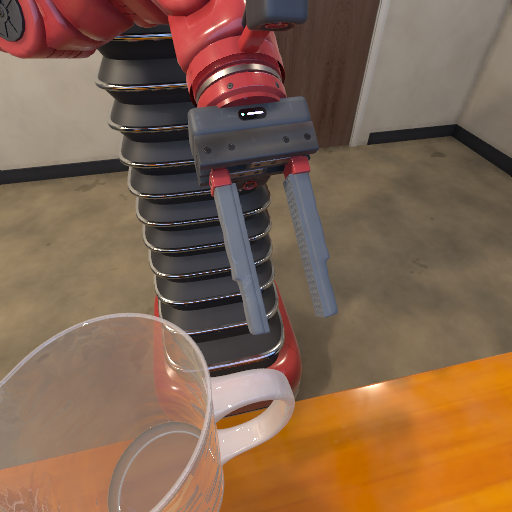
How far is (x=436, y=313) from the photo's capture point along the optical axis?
1.322m

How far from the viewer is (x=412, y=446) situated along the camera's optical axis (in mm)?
312

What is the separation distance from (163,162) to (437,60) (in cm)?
225.2

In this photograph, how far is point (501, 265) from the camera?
1515 millimetres

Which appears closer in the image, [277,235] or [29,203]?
[277,235]

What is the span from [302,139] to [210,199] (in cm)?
55.1

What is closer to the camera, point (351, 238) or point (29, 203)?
point (351, 238)

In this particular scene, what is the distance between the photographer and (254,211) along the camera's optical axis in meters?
0.769

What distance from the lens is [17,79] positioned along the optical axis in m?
1.673

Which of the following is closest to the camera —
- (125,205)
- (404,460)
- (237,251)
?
(237,251)

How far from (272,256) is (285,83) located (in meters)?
1.151

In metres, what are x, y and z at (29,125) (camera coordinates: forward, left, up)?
(1.832, 1.294, 0.745)

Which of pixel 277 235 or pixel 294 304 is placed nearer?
pixel 294 304

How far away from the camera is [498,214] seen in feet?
5.881

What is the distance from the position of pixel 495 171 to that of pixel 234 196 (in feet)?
8.347

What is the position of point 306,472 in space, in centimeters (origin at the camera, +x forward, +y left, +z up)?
(29.7, -4.7, -20.0)

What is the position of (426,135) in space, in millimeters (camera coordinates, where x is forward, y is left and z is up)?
(2445, -1300, 919)

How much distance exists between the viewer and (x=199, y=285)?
85.5cm

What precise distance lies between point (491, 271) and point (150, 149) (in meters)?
1.580

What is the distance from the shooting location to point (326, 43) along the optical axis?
6.150 ft

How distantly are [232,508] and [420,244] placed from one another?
1.612 m

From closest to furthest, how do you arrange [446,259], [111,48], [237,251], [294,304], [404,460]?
[237,251]
[404,460]
[111,48]
[294,304]
[446,259]

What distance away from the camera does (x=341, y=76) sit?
202.3 centimetres
